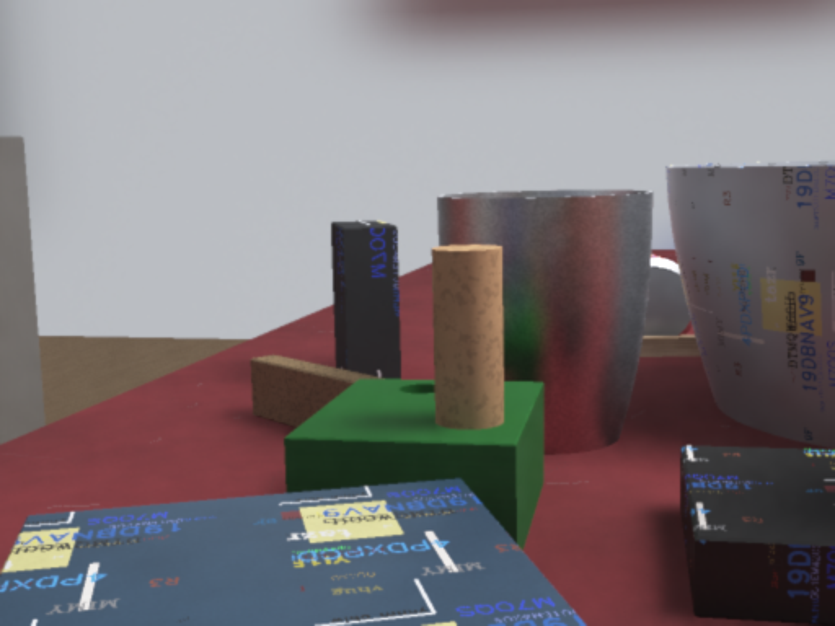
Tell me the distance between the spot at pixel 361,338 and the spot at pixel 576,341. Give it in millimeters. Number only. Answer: 161
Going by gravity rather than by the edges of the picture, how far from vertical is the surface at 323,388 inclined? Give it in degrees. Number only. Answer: 0
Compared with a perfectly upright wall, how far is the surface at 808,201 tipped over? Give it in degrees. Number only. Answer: 4
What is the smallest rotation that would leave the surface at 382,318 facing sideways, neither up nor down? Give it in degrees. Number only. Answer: 0
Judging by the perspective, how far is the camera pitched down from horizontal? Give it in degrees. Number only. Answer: 8
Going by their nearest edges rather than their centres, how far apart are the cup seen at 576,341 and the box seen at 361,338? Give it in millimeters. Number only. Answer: 76
